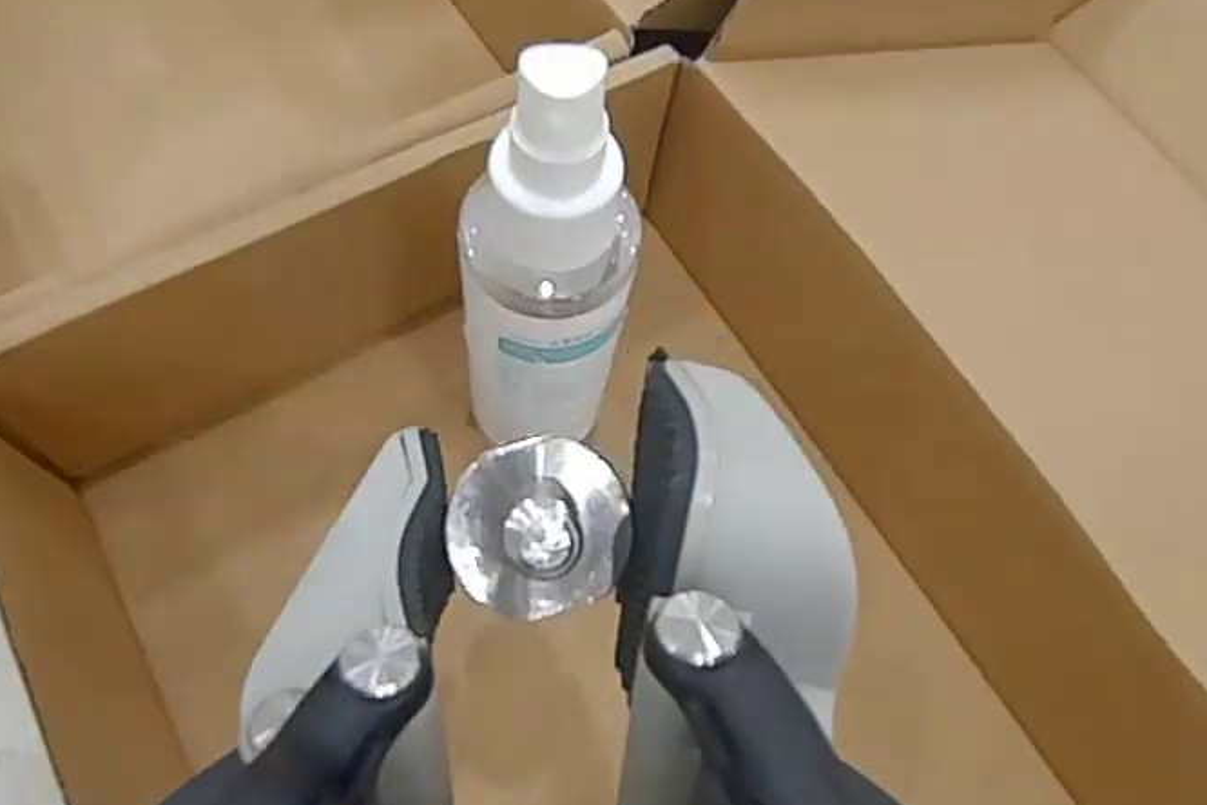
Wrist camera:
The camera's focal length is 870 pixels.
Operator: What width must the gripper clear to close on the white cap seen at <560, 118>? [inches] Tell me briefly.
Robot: The width across the white cap seen at <560, 118> works out to 0.8 in.
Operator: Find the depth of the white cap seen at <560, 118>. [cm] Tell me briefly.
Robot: The camera sees the white cap seen at <560, 118> at a depth of 14.8 cm.
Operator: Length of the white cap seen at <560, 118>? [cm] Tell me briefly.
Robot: Lengthwise, the white cap seen at <560, 118> comes in at around 3.3 cm.
